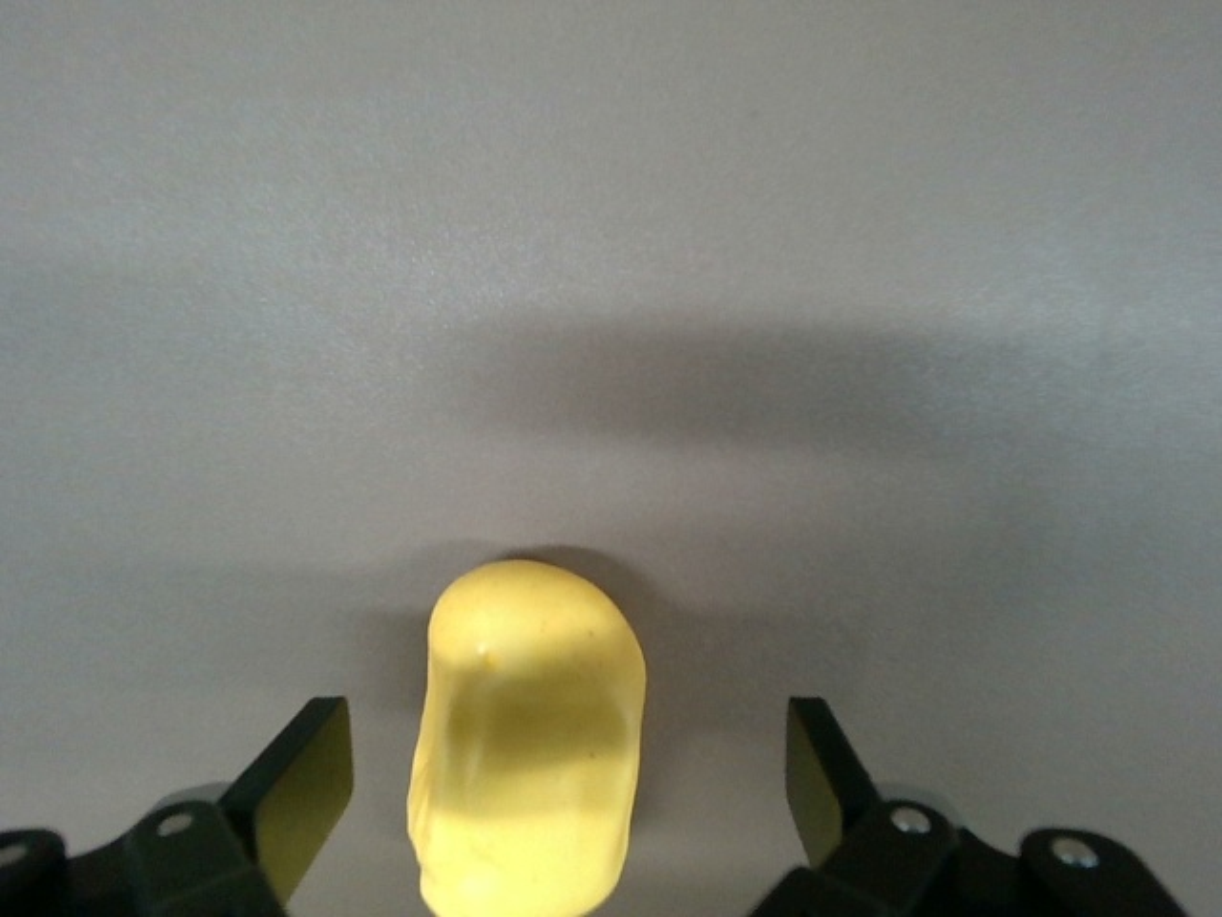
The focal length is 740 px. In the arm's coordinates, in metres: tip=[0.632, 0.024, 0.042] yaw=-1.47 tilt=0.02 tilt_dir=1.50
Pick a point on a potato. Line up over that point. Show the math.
Potato: pixel (527, 736)
Going straight down, the gripper lands at: (570, 746)
Gap right in the picture ~ -0.008 m
Gap up in the picture ~ 0.007 m
Picture right, in the arm's axes = (cos(yaw), sin(yaw)) = (cos(-1.47), sin(-1.47)) = (0.101, -0.995)
Picture up, in the arm's axes = (-sin(yaw), cos(yaw)) = (0.995, 0.101)
Move = gap right * picture right + gap up * picture up = -0.008 * (0.101, -0.995) + 0.007 * (0.995, 0.101) = (0.006, 0.009) m
Target = tip + move = (0.632, 0.024) + (0.006, 0.009) = (0.638, 0.033) m
Distance to move = sqrt(0.006**2 + 0.009**2) = 0.011 m
Lined up already (within 0.02 m)? 0.011 < 0.02, so yes
